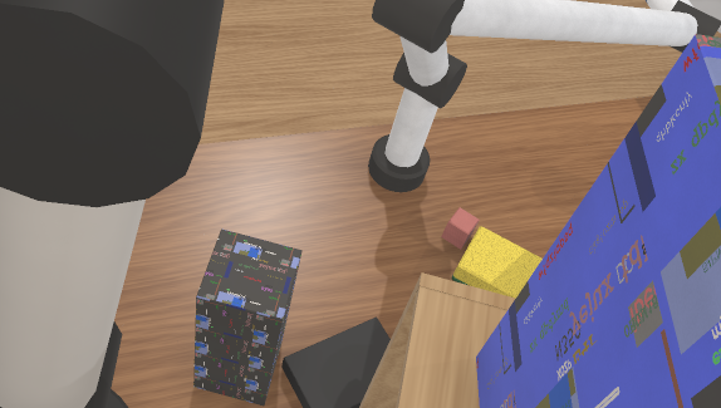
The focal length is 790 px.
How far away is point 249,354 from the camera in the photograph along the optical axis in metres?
0.708

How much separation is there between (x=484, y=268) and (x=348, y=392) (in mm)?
221

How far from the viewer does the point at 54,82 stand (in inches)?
9.97

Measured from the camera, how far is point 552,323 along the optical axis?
39.5 centimetres

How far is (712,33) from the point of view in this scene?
3.326 feet

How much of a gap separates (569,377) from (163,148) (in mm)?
212

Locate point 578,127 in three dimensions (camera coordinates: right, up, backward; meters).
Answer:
(0.303, 0.107, -1.113)

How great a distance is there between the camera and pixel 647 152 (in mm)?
320

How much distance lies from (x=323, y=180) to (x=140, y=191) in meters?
0.678

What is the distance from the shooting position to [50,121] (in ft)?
0.881

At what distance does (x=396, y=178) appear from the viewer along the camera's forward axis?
961 millimetres

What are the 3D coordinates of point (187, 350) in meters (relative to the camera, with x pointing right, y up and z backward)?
(-0.180, -0.153, -0.813)

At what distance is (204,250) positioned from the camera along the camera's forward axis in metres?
0.887

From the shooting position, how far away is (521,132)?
108.8cm

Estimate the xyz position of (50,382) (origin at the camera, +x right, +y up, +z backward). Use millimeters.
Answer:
(-198, -114, -493)

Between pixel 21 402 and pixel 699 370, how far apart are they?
0.429m
